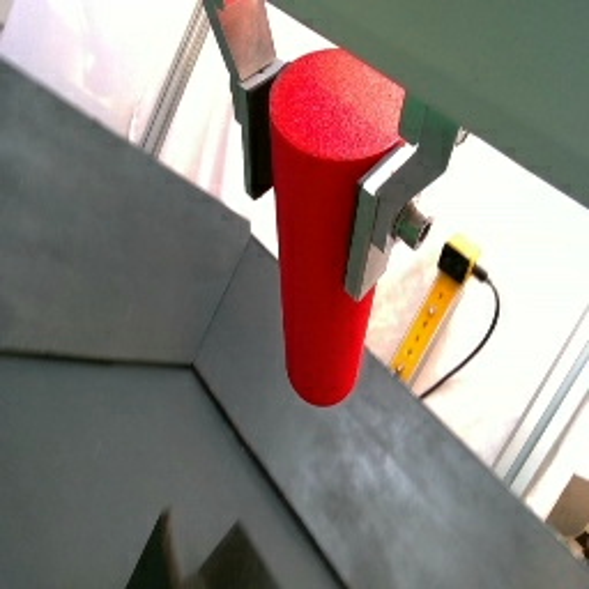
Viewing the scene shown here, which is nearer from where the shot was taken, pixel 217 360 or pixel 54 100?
pixel 54 100

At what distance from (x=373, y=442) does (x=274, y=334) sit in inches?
7.01

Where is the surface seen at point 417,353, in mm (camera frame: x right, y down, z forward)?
(197, 64, 544)

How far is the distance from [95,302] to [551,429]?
1.837 ft

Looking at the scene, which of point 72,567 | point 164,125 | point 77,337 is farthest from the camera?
point 164,125

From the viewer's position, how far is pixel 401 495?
0.41 m

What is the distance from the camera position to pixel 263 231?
30.83 inches

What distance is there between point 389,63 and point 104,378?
38.8 cm

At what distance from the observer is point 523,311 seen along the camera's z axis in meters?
0.52

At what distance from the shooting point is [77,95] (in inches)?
32.64

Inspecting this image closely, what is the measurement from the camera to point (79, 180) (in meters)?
0.39

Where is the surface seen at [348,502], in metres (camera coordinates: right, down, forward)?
(0.069, 0.175, 0.406)

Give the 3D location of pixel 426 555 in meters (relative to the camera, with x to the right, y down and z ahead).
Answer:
(0.148, 0.206, 0.379)

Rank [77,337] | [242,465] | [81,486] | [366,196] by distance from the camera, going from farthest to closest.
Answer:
[242,465] → [77,337] → [81,486] → [366,196]

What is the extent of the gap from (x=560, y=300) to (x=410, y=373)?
0.710 feet

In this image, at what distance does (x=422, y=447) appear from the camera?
44.5cm

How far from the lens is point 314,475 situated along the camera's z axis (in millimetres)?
422

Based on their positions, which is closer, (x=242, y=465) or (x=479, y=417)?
(x=242, y=465)

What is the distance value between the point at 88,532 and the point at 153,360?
206 mm

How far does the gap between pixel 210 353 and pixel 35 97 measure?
0.30m

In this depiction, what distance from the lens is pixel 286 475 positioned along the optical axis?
422mm

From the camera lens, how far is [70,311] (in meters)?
0.36

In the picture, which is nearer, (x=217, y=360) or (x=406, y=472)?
(x=406, y=472)
